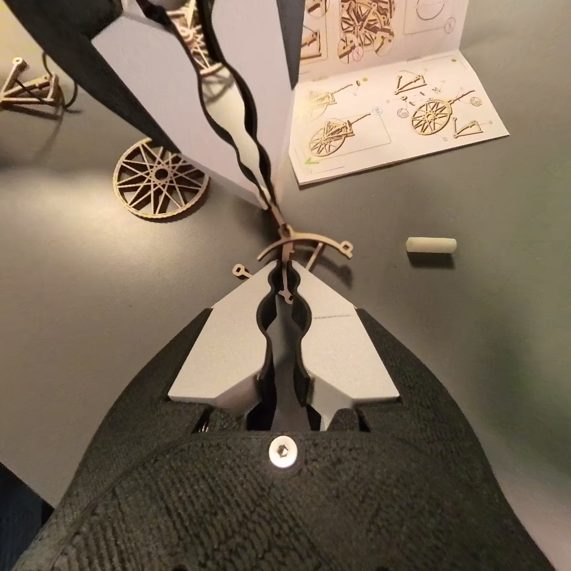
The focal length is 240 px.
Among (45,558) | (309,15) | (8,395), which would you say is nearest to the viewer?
(45,558)

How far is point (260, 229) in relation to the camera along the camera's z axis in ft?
0.528

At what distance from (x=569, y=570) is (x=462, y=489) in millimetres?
164

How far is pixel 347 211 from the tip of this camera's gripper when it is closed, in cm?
5.8

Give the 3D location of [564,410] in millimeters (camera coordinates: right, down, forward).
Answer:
(158, 71, 136)

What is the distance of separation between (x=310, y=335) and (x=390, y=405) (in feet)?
0.103

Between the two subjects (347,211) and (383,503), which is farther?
(347,211)

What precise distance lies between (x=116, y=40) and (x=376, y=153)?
0.156 meters

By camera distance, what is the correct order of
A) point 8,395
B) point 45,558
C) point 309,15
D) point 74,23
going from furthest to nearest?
point 309,15 > point 8,395 > point 74,23 > point 45,558

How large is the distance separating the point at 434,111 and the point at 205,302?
22.0 centimetres

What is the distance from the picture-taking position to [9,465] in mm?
128

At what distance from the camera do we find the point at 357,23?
0.575ft

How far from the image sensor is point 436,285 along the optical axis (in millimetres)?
153

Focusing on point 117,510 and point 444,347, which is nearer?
point 117,510

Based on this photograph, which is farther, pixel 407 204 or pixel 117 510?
pixel 407 204

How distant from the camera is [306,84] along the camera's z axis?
0.618 feet

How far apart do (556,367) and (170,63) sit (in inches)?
9.66

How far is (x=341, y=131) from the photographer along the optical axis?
0.179m

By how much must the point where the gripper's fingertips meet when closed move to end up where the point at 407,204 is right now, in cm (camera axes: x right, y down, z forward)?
(8.5, -4.3, 1.3)

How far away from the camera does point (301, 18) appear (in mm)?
90

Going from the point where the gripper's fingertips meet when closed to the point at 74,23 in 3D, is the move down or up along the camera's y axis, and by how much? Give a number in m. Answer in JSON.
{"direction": "up", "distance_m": 0.066}

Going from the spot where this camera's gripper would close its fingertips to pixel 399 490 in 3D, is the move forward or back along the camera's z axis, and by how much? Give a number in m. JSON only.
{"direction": "back", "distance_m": 0.109}

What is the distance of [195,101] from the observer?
0.097 meters

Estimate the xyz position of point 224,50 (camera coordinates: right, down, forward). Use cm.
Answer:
(-2.3, -8.7, 8.9)

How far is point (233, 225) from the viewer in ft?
0.530

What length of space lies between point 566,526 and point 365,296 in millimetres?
153

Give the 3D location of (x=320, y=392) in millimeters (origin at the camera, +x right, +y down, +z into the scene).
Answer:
(10, 31, 69)
